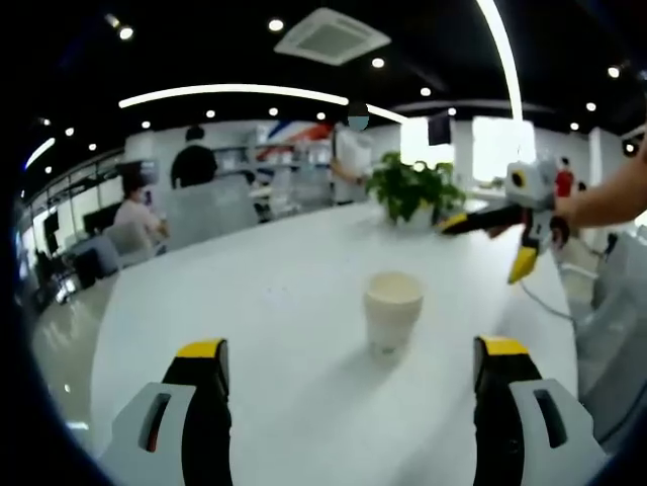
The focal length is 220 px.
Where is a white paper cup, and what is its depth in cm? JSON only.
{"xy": [391, 309], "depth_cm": 21.3}
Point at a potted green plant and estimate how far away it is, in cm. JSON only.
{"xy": [412, 190], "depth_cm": 69.4}
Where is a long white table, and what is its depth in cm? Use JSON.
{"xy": [253, 303], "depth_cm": 40.3}
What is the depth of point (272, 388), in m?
0.223
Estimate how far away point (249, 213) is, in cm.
100.1
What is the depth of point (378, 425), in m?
0.174
